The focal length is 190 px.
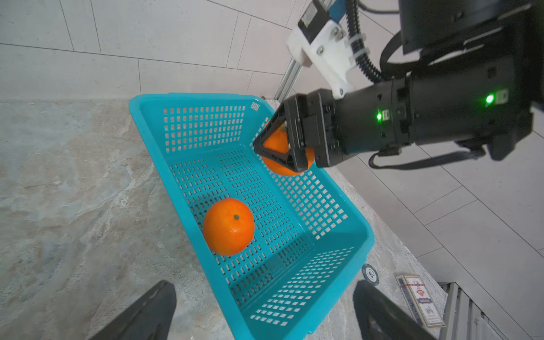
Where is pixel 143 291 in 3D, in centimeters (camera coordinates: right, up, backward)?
(-14.8, -13.0, -23.4)

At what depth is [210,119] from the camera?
1.209 ft

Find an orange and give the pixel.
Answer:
[280, 169]

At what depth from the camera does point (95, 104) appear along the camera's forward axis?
0.37 metres

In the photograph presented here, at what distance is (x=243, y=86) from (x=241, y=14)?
0.18 metres

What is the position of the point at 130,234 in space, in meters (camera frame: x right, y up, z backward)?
(-0.185, -0.072, -0.263)

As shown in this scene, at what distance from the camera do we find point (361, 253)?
271 mm

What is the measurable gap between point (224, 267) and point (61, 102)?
40.2 cm

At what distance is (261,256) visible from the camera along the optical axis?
1.038ft

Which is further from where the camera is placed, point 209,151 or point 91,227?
point 209,151

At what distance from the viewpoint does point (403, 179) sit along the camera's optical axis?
0.51 meters

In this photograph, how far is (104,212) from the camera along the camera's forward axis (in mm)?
266

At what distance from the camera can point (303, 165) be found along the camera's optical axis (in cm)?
17.9

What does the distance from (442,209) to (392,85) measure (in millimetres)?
492

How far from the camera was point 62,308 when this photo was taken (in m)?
0.20

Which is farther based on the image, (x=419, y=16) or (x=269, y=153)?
(x=269, y=153)

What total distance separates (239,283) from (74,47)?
0.45 meters

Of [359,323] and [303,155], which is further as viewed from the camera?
[303,155]
